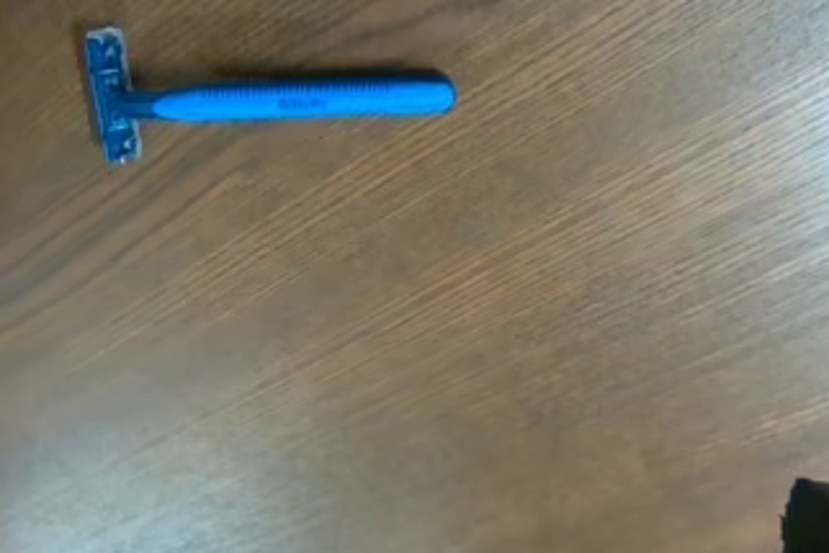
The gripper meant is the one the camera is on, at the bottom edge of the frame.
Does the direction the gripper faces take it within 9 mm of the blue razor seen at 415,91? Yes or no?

No

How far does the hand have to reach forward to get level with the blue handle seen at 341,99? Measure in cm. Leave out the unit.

18.0

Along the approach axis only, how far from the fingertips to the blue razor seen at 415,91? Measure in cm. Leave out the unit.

17.8

